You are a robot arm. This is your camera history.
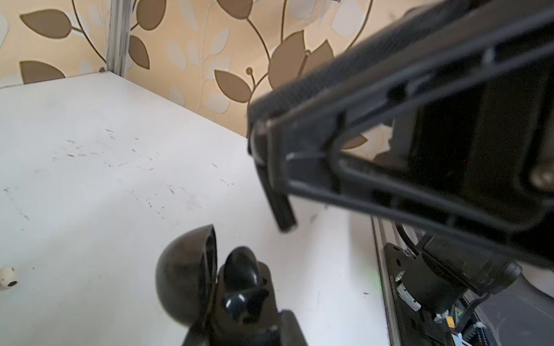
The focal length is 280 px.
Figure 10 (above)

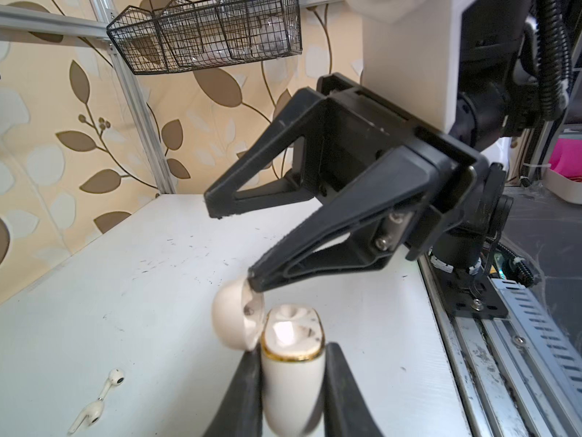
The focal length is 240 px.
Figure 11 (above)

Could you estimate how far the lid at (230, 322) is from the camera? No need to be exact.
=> I'd say 8 cm.
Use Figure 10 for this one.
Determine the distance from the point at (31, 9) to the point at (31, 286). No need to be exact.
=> Looks like 51 cm.
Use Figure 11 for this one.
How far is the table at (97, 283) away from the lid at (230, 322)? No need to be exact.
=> I get 50 cm.
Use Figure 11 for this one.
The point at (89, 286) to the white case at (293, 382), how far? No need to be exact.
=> That's roughly 53 cm.
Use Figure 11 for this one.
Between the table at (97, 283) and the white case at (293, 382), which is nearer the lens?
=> Closer: the white case
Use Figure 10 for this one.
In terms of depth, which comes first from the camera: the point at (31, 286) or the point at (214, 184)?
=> That's the point at (31, 286).
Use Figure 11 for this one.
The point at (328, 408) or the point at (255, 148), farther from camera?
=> The point at (255, 148), by depth.
